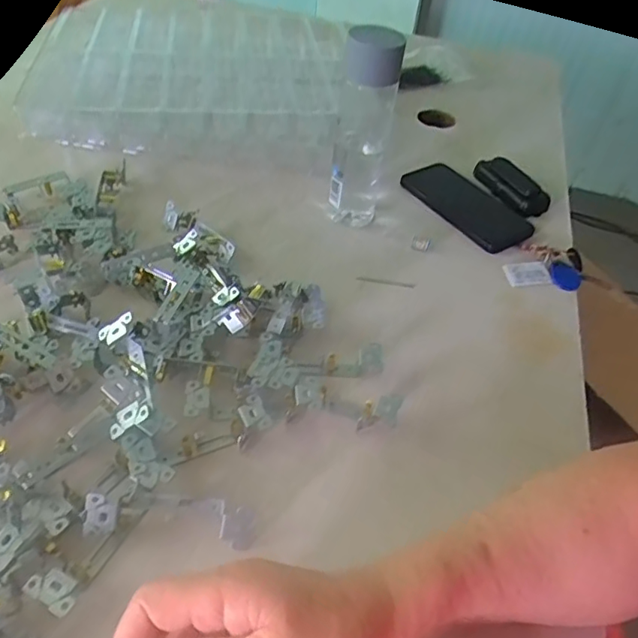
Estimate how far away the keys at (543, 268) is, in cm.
59.9
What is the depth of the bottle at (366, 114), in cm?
56.0
